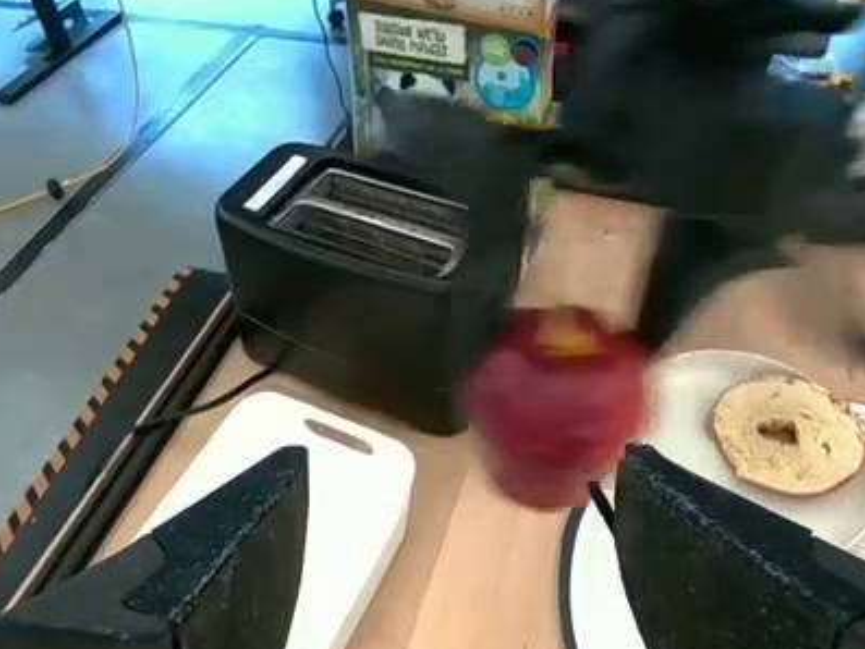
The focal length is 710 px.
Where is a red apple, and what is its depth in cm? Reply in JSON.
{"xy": [558, 382], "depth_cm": 26.7}
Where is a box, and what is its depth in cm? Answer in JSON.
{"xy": [452, 7], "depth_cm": 48.5}
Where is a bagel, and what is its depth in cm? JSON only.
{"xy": [789, 432], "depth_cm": 53.4}
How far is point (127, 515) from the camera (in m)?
0.539
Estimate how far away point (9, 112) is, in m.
2.579
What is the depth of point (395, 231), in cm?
51.3
